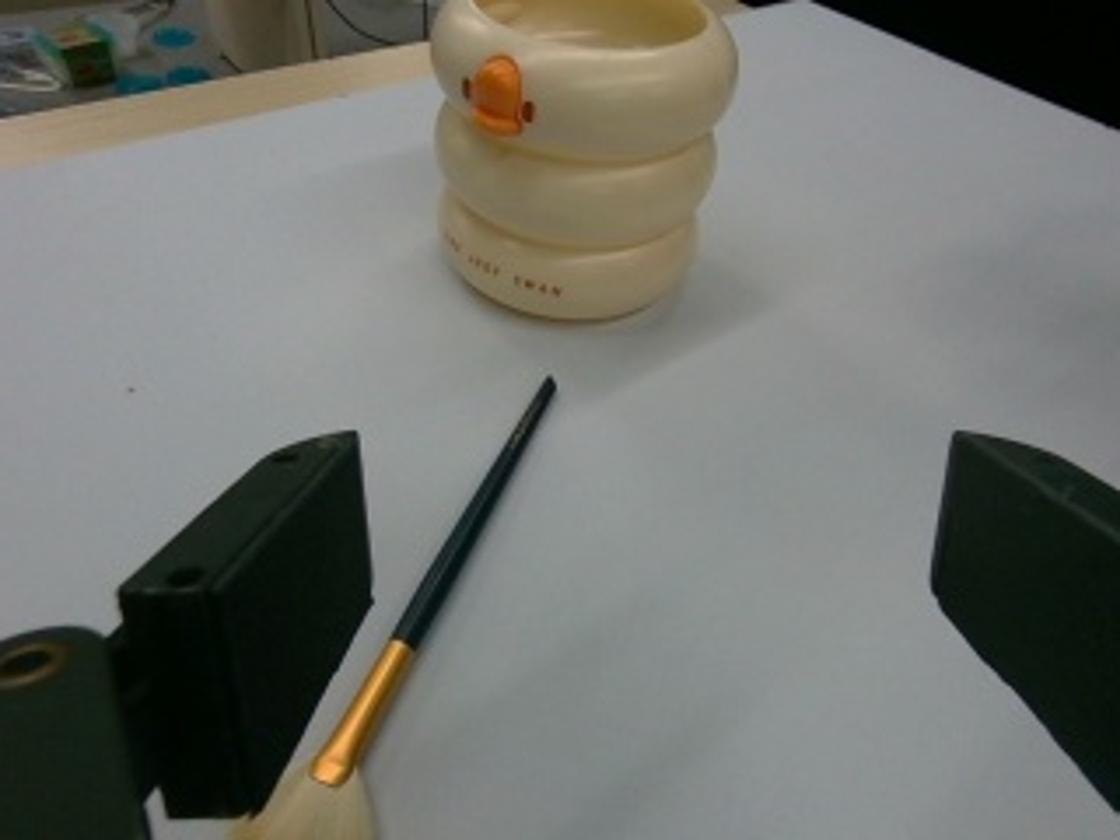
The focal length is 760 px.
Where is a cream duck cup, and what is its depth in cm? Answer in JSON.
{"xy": [589, 82], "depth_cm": 21.6}
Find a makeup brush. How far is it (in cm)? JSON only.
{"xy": [320, 799], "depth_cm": 15.9}
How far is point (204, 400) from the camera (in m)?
0.237
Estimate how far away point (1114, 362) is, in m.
0.305
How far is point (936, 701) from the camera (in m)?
0.194
